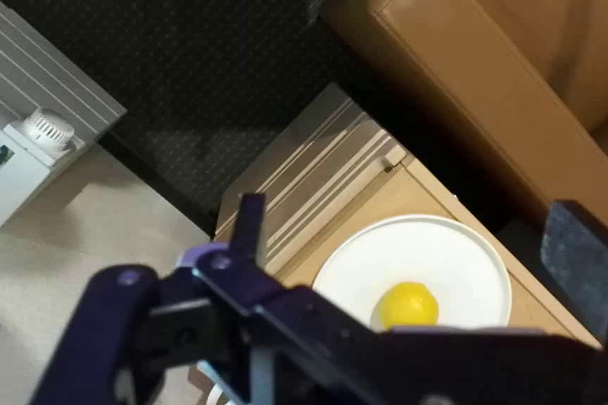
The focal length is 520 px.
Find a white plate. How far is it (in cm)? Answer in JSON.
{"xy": [423, 249], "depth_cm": 66.2}
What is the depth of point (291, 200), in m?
0.801
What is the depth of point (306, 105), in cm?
134.5
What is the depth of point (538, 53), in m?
0.945
